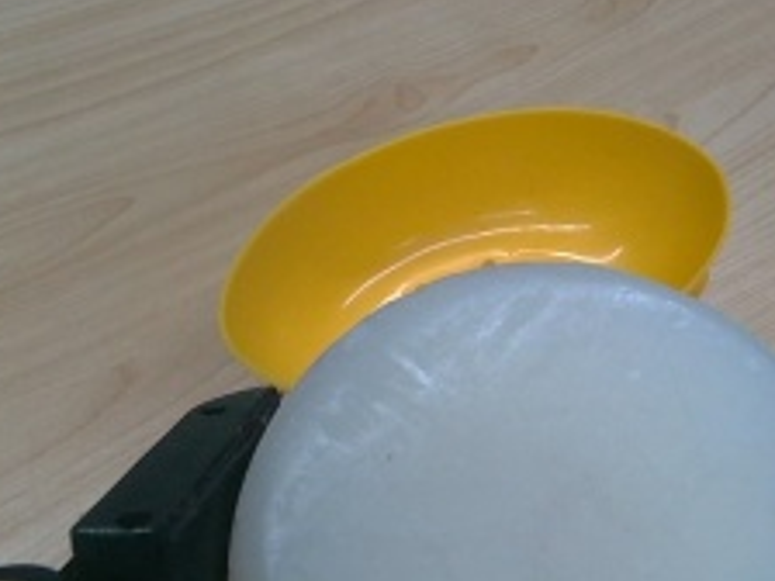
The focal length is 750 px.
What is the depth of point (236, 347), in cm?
16.2
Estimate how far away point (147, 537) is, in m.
0.066
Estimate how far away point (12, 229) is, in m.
0.238
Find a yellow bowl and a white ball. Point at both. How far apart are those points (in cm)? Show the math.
Yellow bowl: at (538, 185), depth: about 20.5 cm
White ball: at (565, 575), depth: about 6.8 cm
Offset across the image: about 7.4 cm
Depth offset = 20.5 - 6.8 = 13.7 cm
Total distance = sqrt(offset across the image^2 + depth offset^2) = sqrt(7.4^2 + 13.7^2) = 15.6 cm
